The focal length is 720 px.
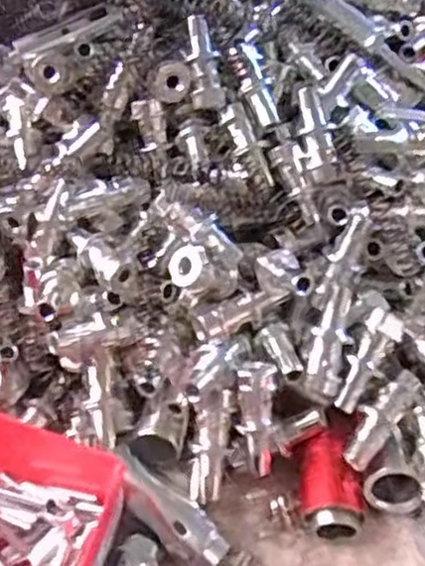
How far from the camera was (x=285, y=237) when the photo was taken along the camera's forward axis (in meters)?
0.400

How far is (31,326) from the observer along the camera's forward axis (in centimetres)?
38.7

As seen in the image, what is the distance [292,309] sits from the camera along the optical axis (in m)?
0.401

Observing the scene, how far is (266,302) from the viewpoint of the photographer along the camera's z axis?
0.381 m

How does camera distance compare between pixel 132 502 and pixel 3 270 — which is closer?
pixel 132 502

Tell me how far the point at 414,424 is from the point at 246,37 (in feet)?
0.720

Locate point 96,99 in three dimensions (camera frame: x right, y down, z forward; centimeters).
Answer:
(-6.4, -10.3, 38.9)

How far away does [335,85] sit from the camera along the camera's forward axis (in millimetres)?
388

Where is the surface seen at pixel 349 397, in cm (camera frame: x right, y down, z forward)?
(6.5, 5.4, 37.6)

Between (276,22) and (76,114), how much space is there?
133 millimetres

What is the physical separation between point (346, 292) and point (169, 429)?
0.366 feet

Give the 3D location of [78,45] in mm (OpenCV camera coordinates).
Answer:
(-76, -136, 390)

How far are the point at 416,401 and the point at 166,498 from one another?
0.131 m

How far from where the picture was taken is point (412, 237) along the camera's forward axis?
1.268 feet

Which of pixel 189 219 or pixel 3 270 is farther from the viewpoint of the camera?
pixel 3 270

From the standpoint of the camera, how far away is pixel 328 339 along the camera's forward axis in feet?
1.206

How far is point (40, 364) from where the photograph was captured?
0.397 meters

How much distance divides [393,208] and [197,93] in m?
0.118

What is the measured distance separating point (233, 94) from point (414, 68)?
111mm

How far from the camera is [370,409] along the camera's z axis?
14.57 inches
